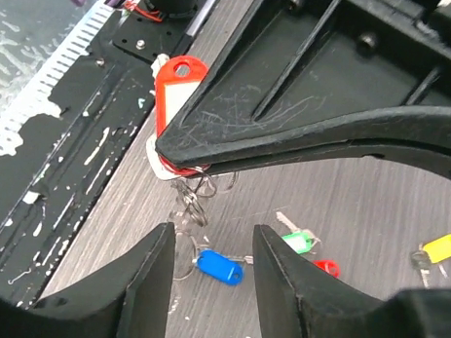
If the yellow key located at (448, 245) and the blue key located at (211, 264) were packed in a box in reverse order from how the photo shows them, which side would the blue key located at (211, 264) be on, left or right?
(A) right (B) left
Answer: (A) right
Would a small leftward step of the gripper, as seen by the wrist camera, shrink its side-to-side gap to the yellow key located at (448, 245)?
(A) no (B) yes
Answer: (A) no
